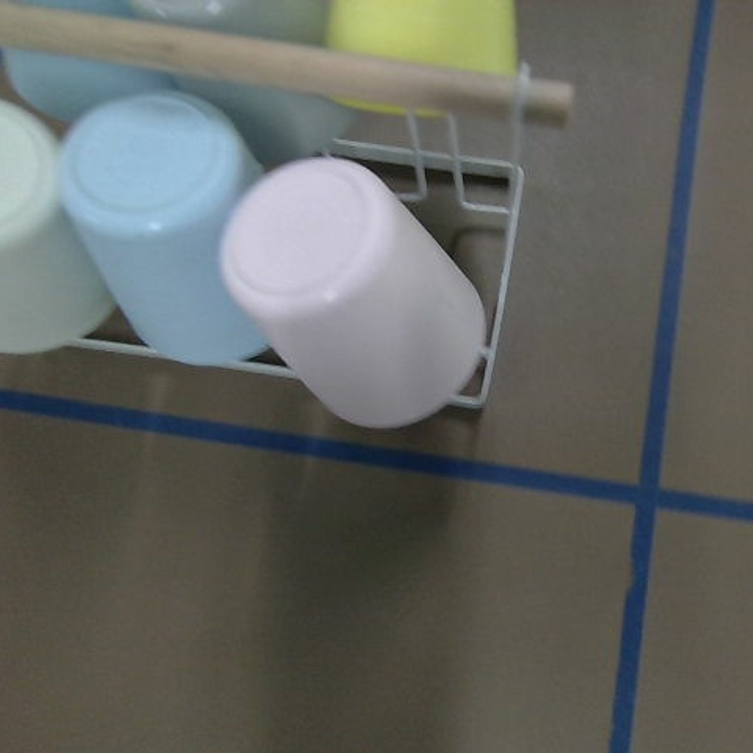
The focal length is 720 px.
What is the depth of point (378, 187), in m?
0.224
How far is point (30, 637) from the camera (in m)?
0.346
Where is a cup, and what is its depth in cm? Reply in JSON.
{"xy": [358, 298], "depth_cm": 21.8}
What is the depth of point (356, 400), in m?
0.257
